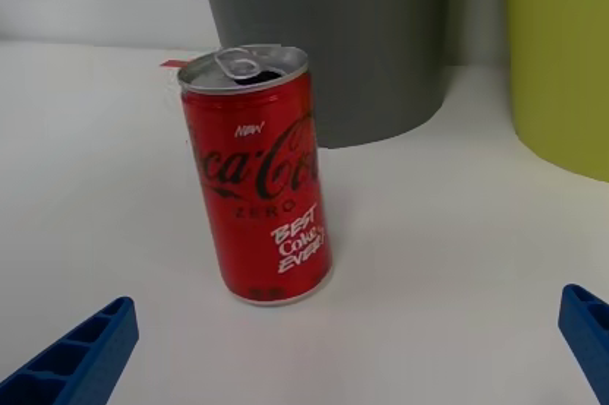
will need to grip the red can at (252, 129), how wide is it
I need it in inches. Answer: Maybe 1.9 inches.
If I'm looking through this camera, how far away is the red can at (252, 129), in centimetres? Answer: 21.2 centimetres.
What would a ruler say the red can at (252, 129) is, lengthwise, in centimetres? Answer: I make the red can at (252, 129) about 11.1 centimetres.
